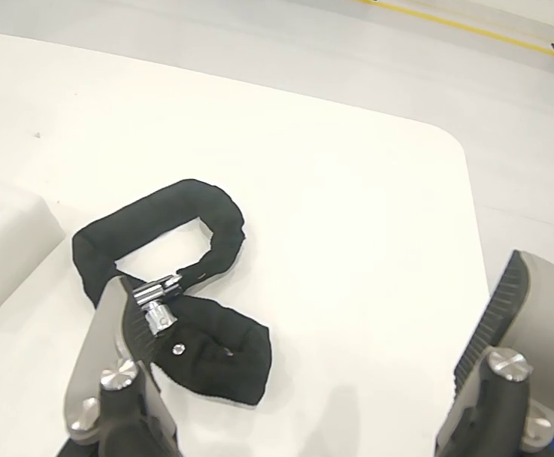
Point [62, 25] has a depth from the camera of 191.9 cm.
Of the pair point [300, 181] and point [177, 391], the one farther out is point [300, 181].
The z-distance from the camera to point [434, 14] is 253.5 cm.
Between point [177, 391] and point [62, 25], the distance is 229.7 cm.
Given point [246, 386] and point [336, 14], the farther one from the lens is point [336, 14].
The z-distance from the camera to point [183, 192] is 32.8 cm.
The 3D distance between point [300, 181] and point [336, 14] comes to 241.0 cm.
